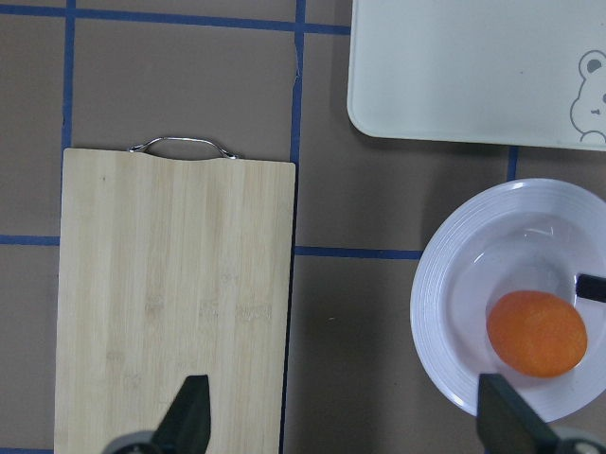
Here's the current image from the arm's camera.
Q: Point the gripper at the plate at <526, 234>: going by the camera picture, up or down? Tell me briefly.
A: Up, in the image.
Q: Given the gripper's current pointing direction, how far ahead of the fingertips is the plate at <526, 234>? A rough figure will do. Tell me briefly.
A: Around 0.31 metres forward.
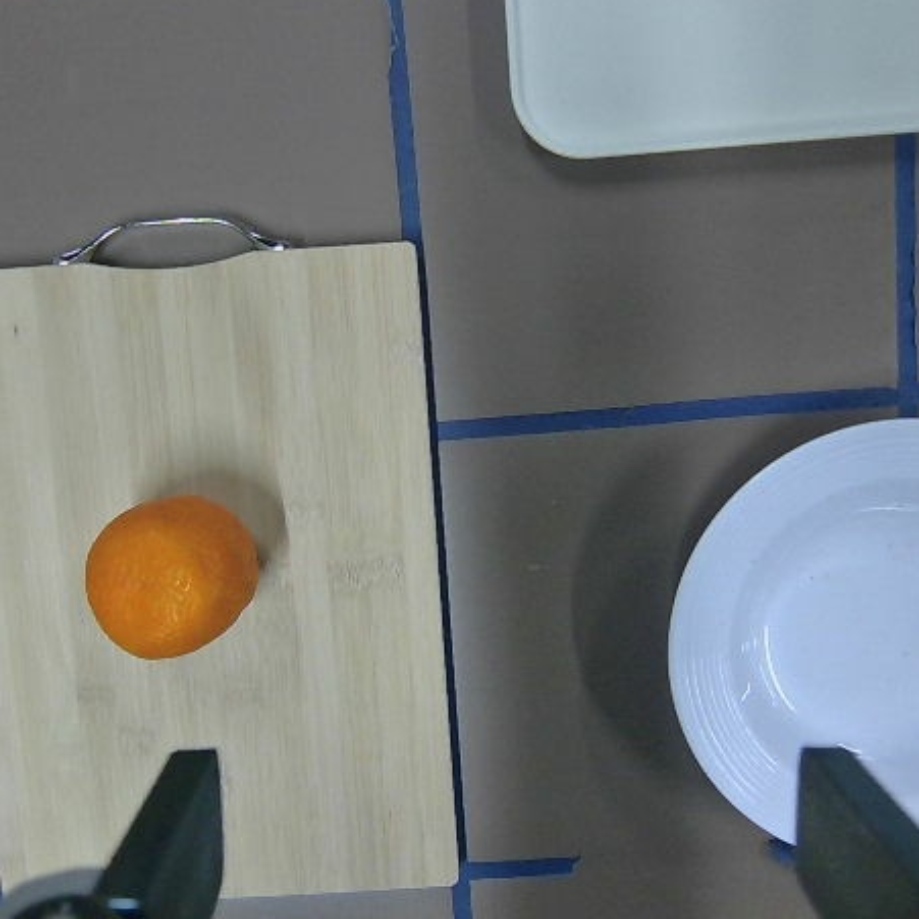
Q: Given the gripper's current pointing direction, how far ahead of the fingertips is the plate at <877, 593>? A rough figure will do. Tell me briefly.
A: Around 0.32 metres forward.
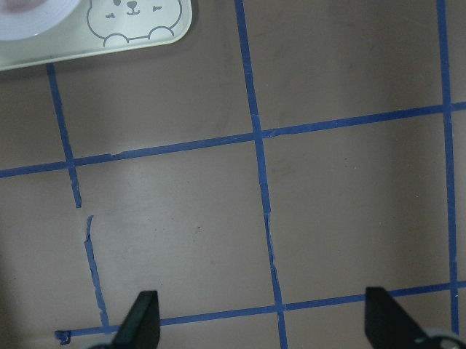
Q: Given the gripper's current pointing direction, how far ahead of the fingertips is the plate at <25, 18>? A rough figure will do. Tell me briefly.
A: Around 0.26 metres forward.
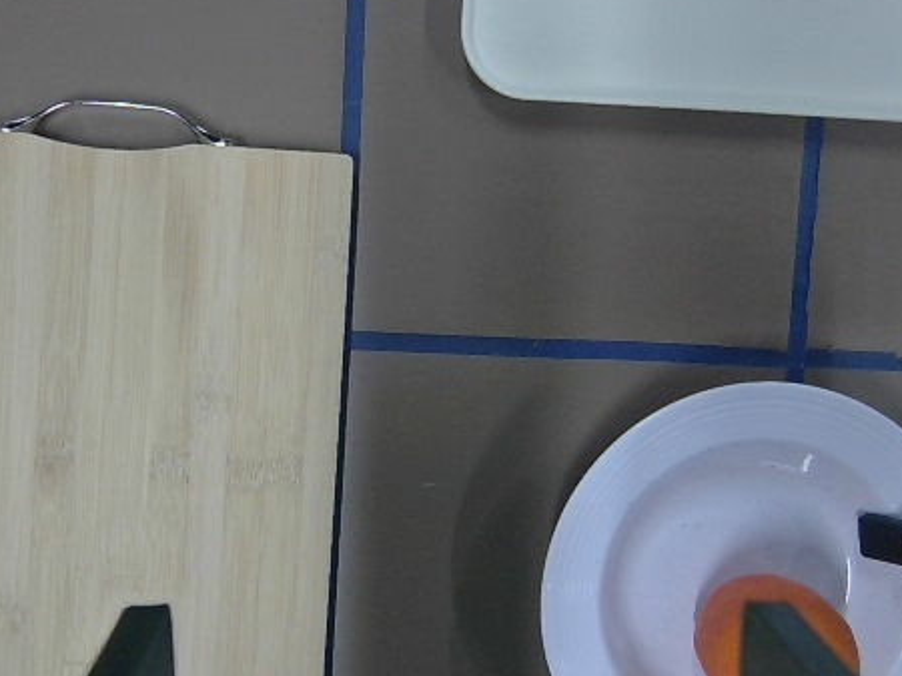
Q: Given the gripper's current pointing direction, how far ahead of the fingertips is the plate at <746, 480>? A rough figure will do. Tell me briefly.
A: Around 0.32 metres forward.
